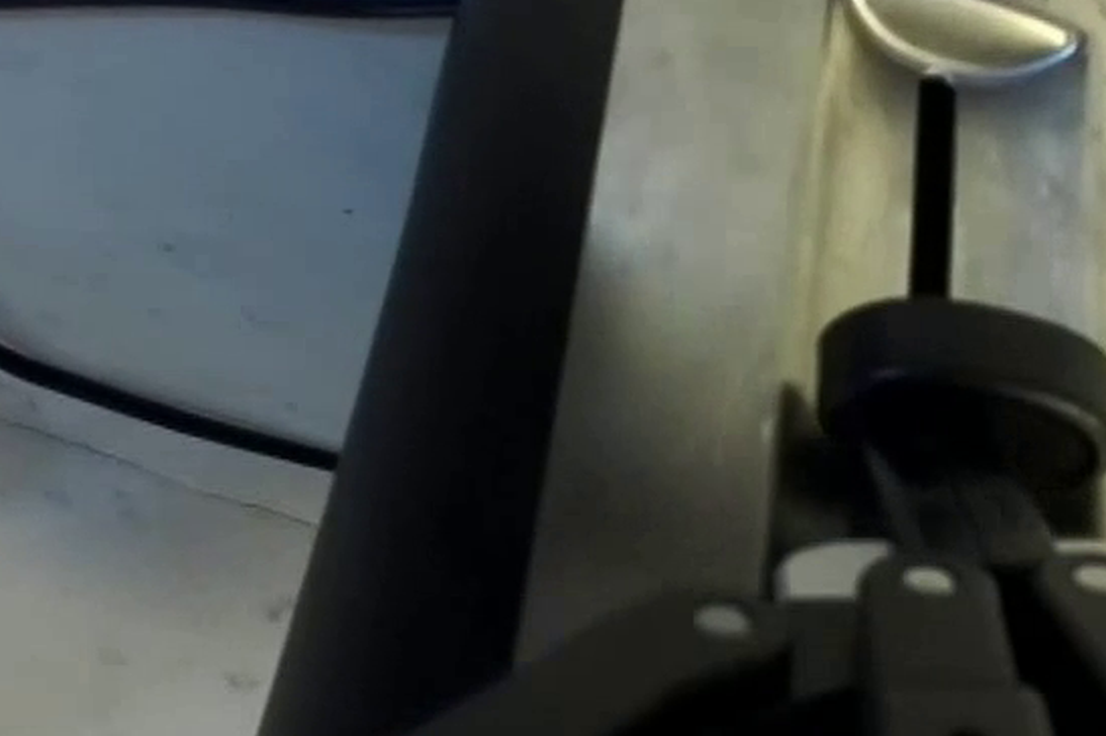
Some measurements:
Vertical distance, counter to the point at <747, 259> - 11 cm
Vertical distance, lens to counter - 23 cm
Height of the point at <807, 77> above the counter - 8 cm
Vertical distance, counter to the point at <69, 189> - 0 cm
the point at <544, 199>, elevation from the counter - 10 cm
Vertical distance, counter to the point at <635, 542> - 15 cm
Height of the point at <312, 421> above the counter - 0 cm
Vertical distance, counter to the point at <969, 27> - 6 cm
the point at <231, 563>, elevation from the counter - 2 cm
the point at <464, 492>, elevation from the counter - 15 cm
